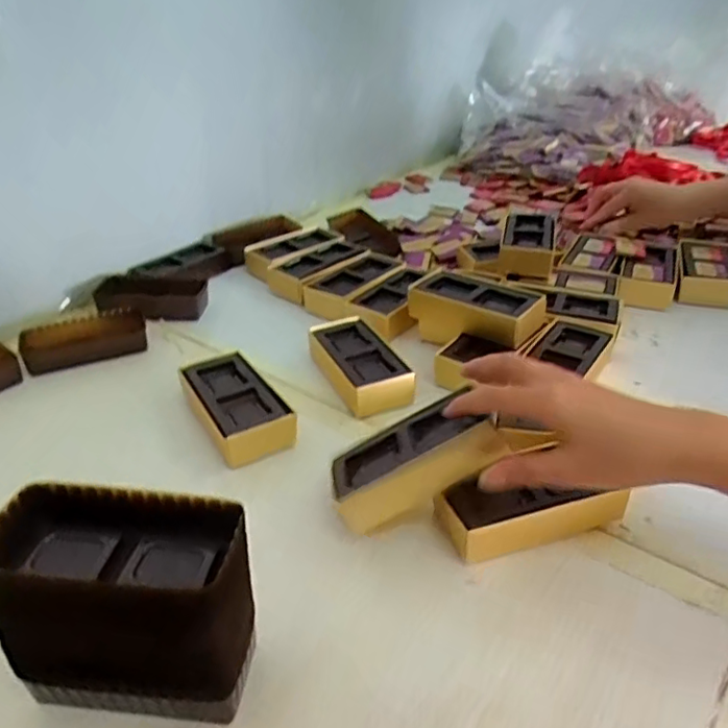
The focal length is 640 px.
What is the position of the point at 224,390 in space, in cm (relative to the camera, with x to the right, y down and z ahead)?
(-11.7, 2.2, 53.9)

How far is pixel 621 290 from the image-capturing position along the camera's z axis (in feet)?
2.225

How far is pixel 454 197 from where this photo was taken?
1.035 meters

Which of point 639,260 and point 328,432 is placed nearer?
point 328,432

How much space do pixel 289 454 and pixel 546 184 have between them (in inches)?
28.26

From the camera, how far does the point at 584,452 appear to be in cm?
35.5

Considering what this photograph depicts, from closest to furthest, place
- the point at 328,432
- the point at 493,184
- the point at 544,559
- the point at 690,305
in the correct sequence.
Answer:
the point at 544,559 < the point at 328,432 < the point at 690,305 < the point at 493,184

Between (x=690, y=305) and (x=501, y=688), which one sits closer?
(x=501, y=688)

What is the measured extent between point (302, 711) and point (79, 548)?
0.140m

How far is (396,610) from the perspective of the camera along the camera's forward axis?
1.243 feet

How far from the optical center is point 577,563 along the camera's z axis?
0.403 metres

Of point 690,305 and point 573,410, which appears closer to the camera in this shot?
point 573,410

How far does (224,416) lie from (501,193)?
2.290 feet

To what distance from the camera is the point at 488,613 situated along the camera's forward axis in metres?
0.377

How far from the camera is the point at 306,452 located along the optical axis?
51.3cm

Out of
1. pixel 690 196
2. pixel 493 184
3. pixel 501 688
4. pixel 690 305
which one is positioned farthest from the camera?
pixel 493 184

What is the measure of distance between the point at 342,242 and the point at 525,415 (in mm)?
485

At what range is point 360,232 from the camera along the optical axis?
850 mm

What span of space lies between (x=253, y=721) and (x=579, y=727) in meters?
0.164

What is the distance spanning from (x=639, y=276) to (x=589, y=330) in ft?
0.440

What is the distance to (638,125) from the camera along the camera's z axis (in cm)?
113.7

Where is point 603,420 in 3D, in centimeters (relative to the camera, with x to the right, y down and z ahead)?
(13.4, 3.2, 35.9)

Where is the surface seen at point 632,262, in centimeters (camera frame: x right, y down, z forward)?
(30.8, -11.7, 73.5)
